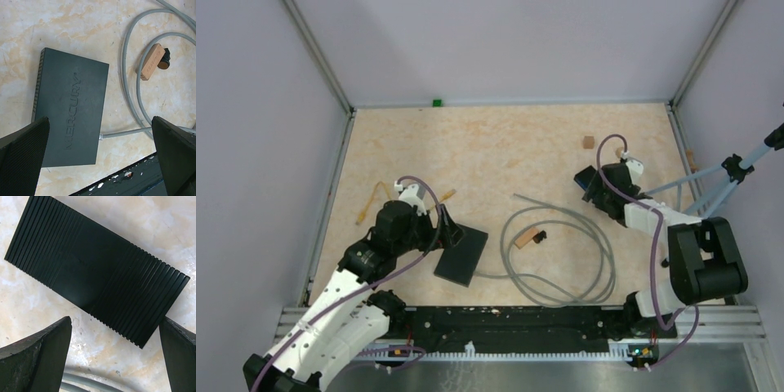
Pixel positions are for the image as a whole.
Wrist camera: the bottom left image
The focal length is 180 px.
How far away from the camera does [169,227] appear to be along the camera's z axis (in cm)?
14.2

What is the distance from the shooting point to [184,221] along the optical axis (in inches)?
5.43

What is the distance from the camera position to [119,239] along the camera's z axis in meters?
0.129

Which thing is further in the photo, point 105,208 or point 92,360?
point 92,360

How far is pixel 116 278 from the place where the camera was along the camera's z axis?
0.439 feet

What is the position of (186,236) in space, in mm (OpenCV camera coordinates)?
(74, -48, 139)

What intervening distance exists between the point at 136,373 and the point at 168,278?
0.100m

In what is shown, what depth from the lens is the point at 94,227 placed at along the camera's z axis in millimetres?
134

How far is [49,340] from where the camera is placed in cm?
10.3

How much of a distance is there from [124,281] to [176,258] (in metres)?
0.053

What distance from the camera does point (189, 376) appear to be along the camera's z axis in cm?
8.2

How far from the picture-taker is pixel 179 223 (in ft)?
0.457

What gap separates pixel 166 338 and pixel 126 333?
0.104 ft

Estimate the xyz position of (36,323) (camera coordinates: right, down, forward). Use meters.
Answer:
(-0.063, 0.031, 0.194)

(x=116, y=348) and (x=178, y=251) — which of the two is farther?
(x=116, y=348)

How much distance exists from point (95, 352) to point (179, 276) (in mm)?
110

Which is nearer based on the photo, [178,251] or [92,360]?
[178,251]
